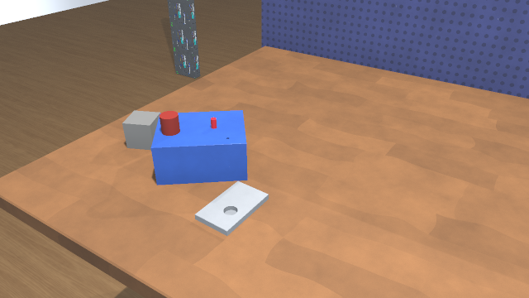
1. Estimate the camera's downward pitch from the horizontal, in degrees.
32 degrees
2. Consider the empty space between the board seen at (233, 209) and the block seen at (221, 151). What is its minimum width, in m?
0.011 m
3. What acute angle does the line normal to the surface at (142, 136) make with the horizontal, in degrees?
0 degrees
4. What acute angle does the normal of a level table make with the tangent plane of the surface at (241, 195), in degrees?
90 degrees
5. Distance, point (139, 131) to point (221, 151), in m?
0.170 m
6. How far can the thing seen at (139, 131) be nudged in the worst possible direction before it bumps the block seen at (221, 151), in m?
0.015 m
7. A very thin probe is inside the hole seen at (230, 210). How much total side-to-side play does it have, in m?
0.019 m
